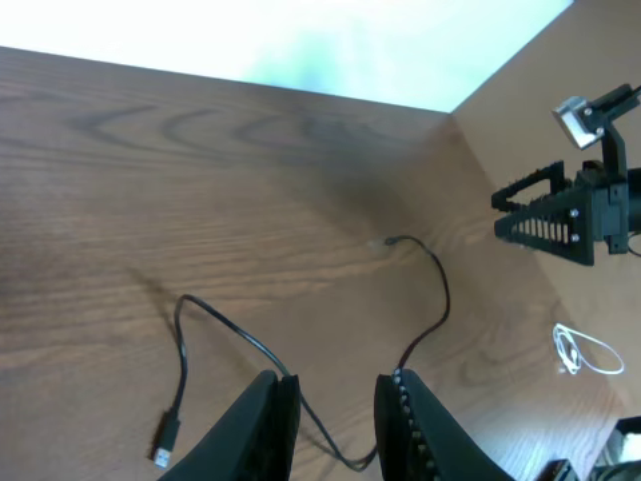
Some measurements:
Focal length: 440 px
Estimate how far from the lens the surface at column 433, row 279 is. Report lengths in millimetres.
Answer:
approx. 726 mm
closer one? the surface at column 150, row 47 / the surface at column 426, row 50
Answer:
the surface at column 150, row 47
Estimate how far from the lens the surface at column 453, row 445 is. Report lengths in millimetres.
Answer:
approx. 62 mm
